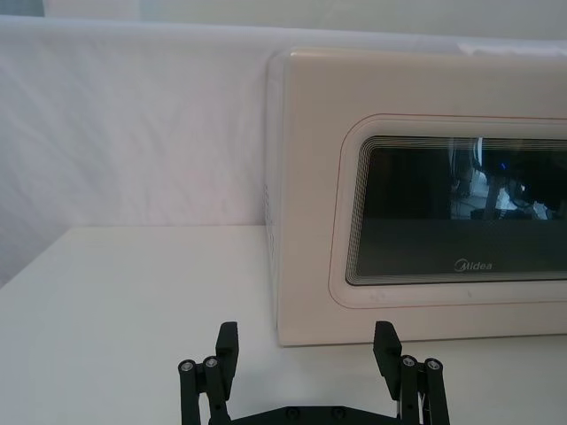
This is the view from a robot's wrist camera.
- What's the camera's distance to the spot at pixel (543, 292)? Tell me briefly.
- The range from the camera to the spot at pixel (543, 292) is 31.1 cm.
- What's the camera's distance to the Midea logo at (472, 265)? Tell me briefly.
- The range from the camera to the Midea logo at (472, 265) is 29.5 cm.
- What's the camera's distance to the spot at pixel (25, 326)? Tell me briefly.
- The range from the camera to the spot at pixel (25, 326) is 33.7 cm.
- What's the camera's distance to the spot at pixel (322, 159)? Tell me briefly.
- The range from the camera to the spot at pixel (322, 159) is 23.8 cm.
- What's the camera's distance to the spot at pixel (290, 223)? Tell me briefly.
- The range from the camera to the spot at pixel (290, 223) is 25.5 cm.
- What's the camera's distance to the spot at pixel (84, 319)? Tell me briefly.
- The range from the camera to the spot at pixel (84, 319) is 35.0 cm.
